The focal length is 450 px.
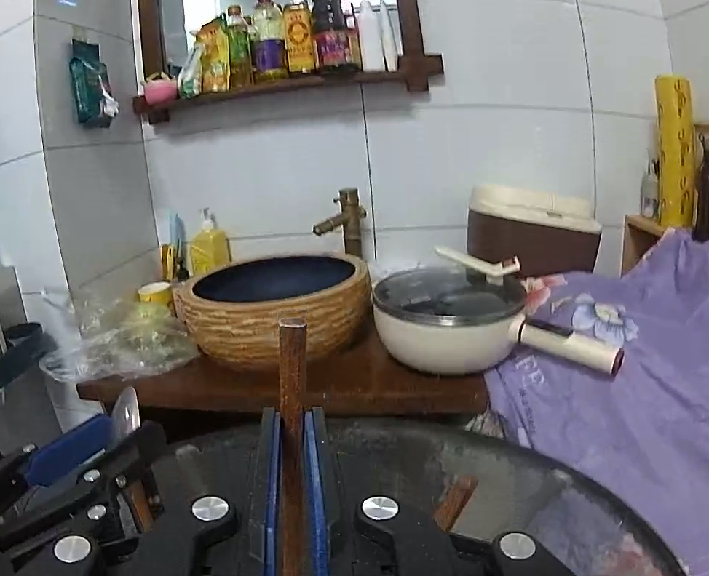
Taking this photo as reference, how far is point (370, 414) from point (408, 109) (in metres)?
0.712

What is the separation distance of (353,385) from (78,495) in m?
0.639

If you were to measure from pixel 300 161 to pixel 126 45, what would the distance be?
584mm

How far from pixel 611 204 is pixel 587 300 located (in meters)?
0.506

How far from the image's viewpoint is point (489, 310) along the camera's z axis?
71.1cm

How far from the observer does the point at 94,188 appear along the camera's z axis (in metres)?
0.872

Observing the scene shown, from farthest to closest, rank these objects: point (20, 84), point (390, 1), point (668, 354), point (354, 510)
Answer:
point (390, 1), point (20, 84), point (668, 354), point (354, 510)

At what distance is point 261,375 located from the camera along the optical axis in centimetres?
79.8

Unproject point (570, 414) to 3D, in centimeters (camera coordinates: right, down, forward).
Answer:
(34.9, 19.4, 63.5)

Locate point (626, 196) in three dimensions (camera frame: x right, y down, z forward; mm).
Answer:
(741, -246, 1031)

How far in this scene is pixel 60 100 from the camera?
2.398 feet

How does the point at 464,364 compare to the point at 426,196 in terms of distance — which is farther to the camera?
the point at 426,196

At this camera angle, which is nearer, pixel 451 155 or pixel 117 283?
pixel 117 283

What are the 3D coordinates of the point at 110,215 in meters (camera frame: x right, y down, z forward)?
(-0.569, -0.177, 0.934)

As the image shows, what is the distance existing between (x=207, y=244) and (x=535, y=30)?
100.7cm

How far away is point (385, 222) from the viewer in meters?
1.108

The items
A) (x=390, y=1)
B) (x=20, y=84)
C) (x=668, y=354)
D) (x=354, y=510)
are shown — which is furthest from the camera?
(x=390, y=1)

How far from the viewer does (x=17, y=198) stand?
726mm

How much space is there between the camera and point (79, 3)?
0.737 meters

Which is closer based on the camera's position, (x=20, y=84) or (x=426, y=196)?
(x=20, y=84)

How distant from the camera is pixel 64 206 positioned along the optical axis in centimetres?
76.8

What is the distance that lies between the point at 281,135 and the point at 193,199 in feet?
0.963

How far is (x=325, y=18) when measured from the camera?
863 mm
